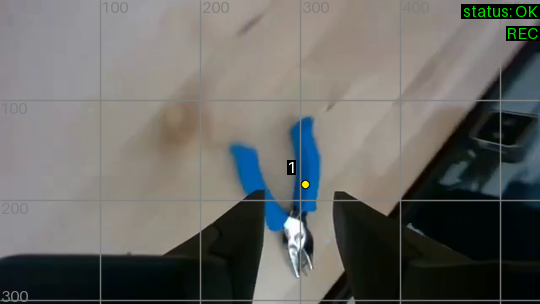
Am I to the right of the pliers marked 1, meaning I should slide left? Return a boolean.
false
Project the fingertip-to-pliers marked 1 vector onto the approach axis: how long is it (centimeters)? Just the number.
11
